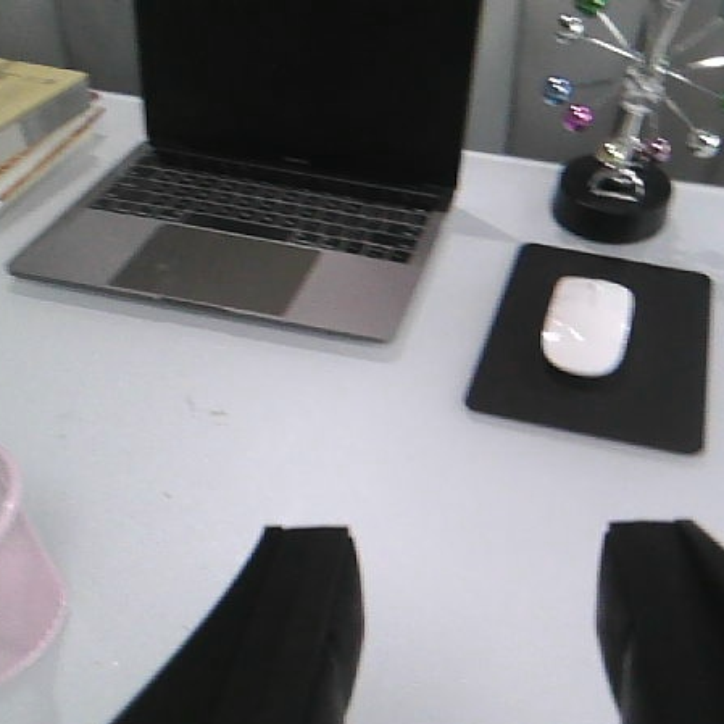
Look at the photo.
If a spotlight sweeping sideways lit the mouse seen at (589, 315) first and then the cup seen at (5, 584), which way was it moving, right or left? Left.
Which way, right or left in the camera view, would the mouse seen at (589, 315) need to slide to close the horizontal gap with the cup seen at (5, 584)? Left.
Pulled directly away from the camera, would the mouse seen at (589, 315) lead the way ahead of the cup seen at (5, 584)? Yes.
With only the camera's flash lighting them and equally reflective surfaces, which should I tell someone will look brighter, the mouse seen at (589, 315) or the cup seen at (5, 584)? The cup.
